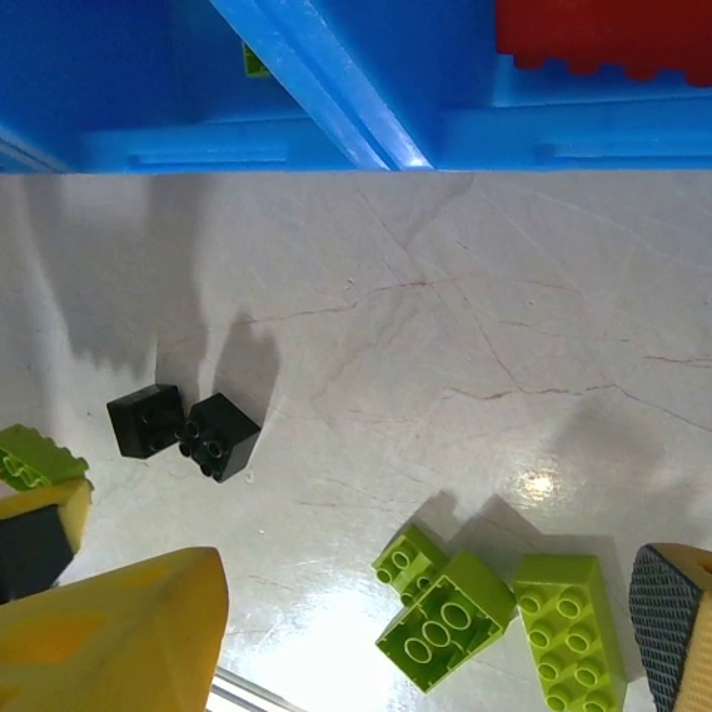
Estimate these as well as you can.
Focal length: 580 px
Does the left half of the photo contain less or more of the lime brick at x=561, y=589 than the right half?
a. less
b. more
a. less
In a camera frame with z pointing forward, is the z-offset from the lime brick at x=561, y=589 to the red lego at x=696, y=37 positive or negative?
a. positive
b. negative
b. negative
If the camera's near clipping plane were pushed steadily outward, which of the lime brick at x=561, y=589 or the red lego at x=696, y=37 would get clipped first?
a. the red lego
b. the lime brick
a. the red lego
Which side of the lime brick at x=561, y=589 do I nudge, right or left, so it ends up farther from the middle of the image?
a. right
b. left
b. left
